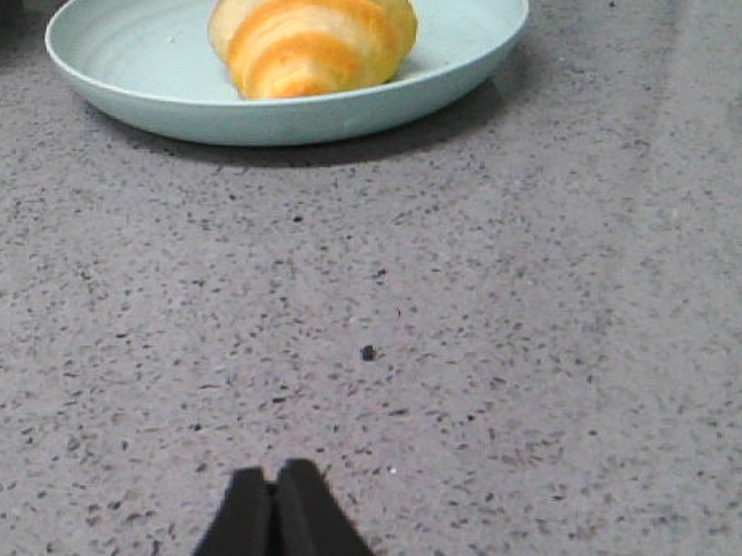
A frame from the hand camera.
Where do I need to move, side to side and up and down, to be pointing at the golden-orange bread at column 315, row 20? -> 1.6 centimeters right; 6.9 centimeters up
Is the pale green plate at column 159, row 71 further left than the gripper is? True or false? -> True
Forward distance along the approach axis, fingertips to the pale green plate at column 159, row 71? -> Around 26.9 centimeters
